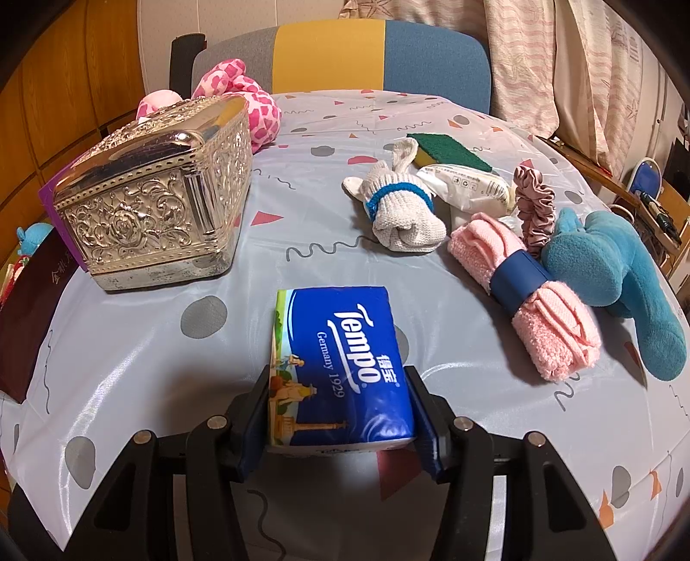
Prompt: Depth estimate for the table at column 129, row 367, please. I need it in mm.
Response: 116 mm

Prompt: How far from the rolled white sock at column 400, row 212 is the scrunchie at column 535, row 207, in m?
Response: 0.093 m

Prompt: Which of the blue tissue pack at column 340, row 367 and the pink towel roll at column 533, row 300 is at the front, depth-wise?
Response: the blue tissue pack

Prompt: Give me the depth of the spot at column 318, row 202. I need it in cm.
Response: 22.5 cm

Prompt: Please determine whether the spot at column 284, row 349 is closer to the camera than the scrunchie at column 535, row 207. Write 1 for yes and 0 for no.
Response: 1

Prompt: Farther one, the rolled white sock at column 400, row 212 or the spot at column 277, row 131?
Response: the spot at column 277, row 131

